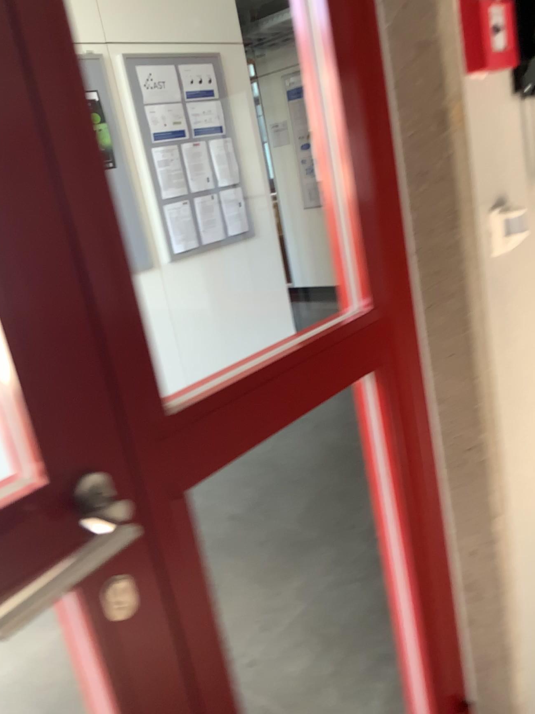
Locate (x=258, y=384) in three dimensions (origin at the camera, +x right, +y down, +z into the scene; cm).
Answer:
(-1, 3, 80)

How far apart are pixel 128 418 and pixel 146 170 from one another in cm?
344

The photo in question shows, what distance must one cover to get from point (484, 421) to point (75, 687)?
4.91ft

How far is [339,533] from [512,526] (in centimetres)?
122

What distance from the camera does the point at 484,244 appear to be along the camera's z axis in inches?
43.9

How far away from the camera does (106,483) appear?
64 cm

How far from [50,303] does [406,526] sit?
76cm

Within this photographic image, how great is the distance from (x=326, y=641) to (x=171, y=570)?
136 centimetres

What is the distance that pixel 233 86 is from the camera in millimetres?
4402

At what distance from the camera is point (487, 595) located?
121 cm

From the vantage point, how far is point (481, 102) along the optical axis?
1118 millimetres

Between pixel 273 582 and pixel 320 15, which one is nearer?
pixel 320 15

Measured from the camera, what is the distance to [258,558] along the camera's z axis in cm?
236

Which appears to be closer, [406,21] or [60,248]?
[60,248]

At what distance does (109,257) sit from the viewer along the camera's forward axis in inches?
24.7

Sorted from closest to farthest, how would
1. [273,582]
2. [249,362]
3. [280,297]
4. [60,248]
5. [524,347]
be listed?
[60,248] → [249,362] → [524,347] → [273,582] → [280,297]

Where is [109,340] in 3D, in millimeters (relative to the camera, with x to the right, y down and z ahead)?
(-153, -16, 637)

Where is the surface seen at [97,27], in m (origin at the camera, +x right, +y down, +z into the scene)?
(-0.93, -1.79, 3.54)

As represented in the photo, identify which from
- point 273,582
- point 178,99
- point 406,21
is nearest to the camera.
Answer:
point 406,21

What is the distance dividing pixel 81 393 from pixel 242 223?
4.07 m

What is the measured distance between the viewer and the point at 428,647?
1.19 m

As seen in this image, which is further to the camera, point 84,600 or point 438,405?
point 438,405

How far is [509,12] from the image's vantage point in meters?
1.10
